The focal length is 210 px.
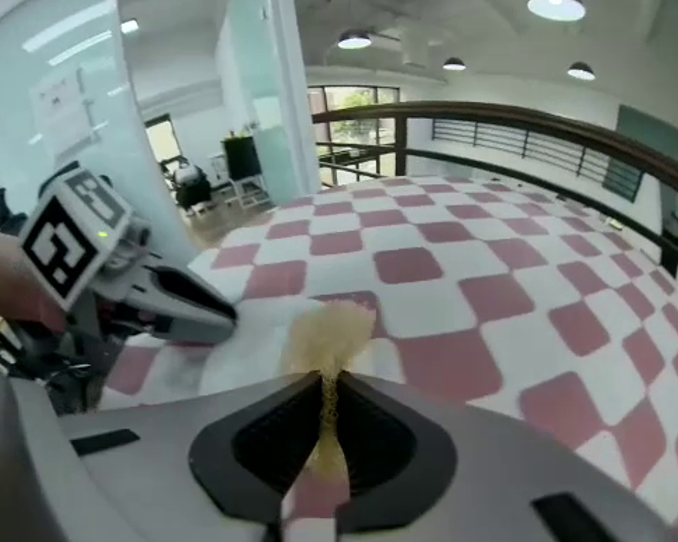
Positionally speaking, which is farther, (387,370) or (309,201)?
(309,201)

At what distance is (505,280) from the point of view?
224 mm

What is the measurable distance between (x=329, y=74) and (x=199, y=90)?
2565 mm

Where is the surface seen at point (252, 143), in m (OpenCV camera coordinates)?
(-0.937, -1.392, 1.972)

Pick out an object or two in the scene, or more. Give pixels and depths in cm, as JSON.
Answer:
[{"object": "tan sponge", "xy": [327, 334], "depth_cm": 11.3}]

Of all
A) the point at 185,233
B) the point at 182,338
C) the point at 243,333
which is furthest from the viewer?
the point at 185,233

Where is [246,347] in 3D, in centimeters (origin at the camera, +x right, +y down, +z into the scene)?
(-9.0, 7.6, 19.1)

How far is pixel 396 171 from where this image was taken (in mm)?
1076

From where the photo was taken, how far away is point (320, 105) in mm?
3934

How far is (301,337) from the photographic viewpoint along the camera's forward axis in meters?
0.131

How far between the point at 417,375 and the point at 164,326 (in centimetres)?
21.1

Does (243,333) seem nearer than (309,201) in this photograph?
Yes

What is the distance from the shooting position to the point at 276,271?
28.6 centimetres

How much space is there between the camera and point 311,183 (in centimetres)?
152.8

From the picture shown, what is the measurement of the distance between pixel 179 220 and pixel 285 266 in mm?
1296

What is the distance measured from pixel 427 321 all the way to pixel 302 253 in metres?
0.199

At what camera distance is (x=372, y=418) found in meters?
0.074

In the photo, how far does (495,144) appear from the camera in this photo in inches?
167.12
